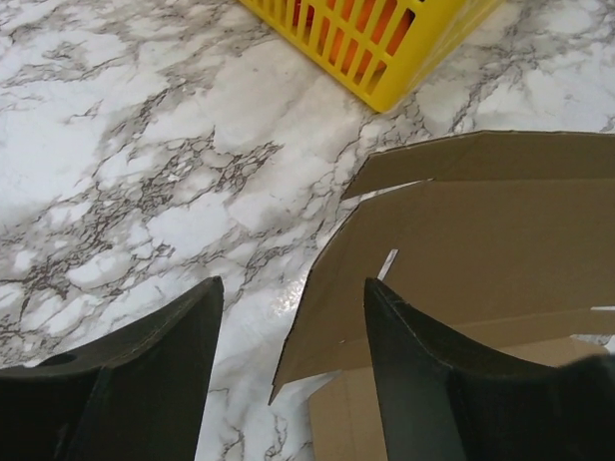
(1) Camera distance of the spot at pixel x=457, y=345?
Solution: about 83 mm
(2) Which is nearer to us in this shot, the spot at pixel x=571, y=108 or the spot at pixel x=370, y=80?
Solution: the spot at pixel x=370, y=80
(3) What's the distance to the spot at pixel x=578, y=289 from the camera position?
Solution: about 253 mm
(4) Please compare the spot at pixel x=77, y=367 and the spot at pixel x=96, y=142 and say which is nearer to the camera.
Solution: the spot at pixel x=77, y=367
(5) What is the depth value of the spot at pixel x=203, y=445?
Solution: about 236 mm
